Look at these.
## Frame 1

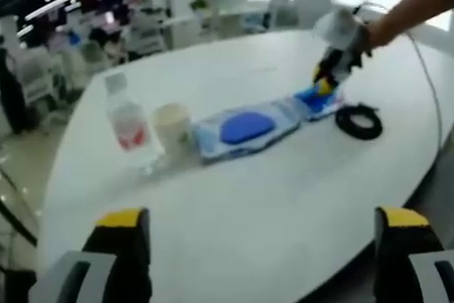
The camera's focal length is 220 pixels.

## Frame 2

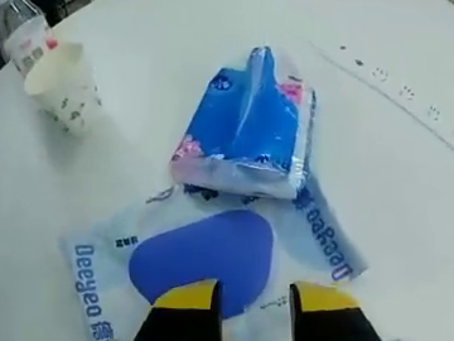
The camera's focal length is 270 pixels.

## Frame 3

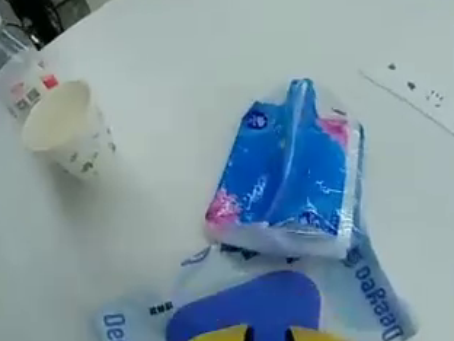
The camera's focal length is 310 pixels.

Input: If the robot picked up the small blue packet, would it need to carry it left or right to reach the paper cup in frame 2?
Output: left
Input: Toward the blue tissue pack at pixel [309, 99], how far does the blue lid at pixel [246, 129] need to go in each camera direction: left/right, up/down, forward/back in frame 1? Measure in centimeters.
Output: right 13.8; up 6.3; forward 6.8
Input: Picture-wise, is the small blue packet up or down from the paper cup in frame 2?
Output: down
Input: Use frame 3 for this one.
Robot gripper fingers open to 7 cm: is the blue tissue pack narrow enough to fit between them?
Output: No
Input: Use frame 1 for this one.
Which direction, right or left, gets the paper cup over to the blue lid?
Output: right
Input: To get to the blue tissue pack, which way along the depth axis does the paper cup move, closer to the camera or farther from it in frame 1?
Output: farther
